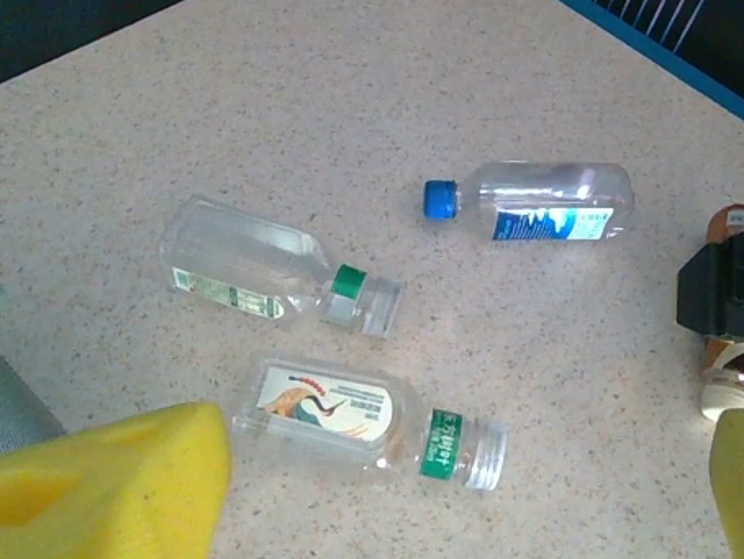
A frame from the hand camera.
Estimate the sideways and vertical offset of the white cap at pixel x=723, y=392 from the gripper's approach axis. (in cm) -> The alignment correction needed for the white cap at pixel x=723, y=392 in the gripper frame is 18.0 centimeters right and 24.6 centimeters down.
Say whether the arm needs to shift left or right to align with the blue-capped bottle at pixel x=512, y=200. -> In this image, the blue-capped bottle at pixel x=512, y=200 sits on the gripper's right.
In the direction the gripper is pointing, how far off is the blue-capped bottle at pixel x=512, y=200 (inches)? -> Only counting the approach direction, the blue-capped bottle at pixel x=512, y=200 is forward of the fingertip plane by 14.6 inches.
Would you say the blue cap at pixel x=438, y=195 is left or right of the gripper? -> Relative to my fingers, the blue cap at pixel x=438, y=195 is on my left.
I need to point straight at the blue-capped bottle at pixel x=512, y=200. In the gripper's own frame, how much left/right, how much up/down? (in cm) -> To center the blue-capped bottle at pixel x=512, y=200 on the tool axis, the gripper moves 3.2 centimeters right and 14.4 centimeters down.
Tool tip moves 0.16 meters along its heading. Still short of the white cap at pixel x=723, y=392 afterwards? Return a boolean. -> True
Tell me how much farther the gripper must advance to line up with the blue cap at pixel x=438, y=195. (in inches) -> Looking down the gripper's axis, the fingertips are behind the blue cap at pixel x=438, y=195 by 14.8 inches.
